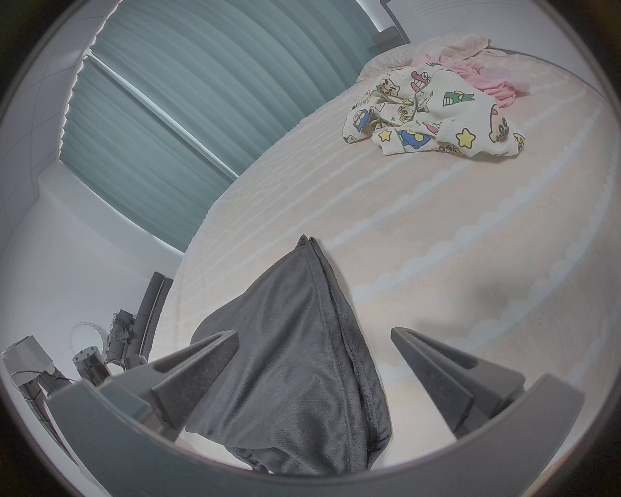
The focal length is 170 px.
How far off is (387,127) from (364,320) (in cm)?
29.2

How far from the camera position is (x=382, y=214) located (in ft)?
0.620

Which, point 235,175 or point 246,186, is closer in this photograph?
point 246,186

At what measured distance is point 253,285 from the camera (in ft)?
0.795

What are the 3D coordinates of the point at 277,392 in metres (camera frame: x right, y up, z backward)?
(-0.033, -0.145, -0.136)

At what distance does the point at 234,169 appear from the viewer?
1449 millimetres

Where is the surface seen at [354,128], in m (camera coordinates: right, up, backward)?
(0.090, 0.244, -0.291)

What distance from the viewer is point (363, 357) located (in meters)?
0.124

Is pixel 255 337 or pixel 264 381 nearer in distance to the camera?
pixel 264 381

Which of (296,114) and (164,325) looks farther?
(296,114)

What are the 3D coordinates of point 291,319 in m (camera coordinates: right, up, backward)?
(-0.020, -0.076, -0.171)

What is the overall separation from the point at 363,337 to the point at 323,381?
0.054 meters

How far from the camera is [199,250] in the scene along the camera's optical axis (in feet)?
2.397

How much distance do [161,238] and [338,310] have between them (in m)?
2.791

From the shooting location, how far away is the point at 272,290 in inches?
8.10

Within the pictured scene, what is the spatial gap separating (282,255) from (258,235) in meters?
0.126

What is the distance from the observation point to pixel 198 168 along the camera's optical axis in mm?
1387

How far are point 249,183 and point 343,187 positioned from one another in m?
0.655

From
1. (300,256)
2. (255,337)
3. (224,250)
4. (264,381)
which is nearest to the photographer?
(264,381)

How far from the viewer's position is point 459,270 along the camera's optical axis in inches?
4.32

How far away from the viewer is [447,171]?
0.155 meters

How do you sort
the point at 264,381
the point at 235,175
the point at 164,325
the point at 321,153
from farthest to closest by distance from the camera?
the point at 235,175, the point at 164,325, the point at 321,153, the point at 264,381

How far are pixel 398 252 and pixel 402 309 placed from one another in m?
0.056
